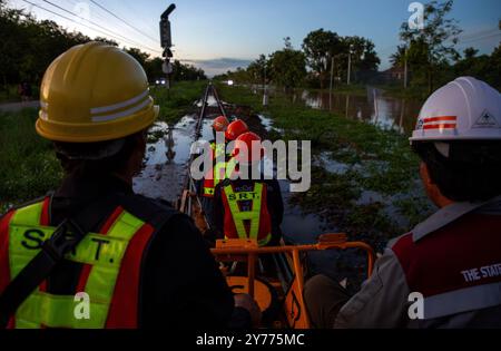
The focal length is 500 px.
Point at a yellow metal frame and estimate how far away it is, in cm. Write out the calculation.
Location: (293, 251)
Opposite edges: (216, 257), (374, 255)
Apparent span = √((374 - 216)² + (257 - 255)²) = 158 px
Real span ≈ 63.6 cm
Depth = focal length × real span / apparent span = 500 × 63.6 / 158 = 201.3 cm
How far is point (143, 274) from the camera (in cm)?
117.6
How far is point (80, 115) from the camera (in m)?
1.277
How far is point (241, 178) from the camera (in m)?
2.420
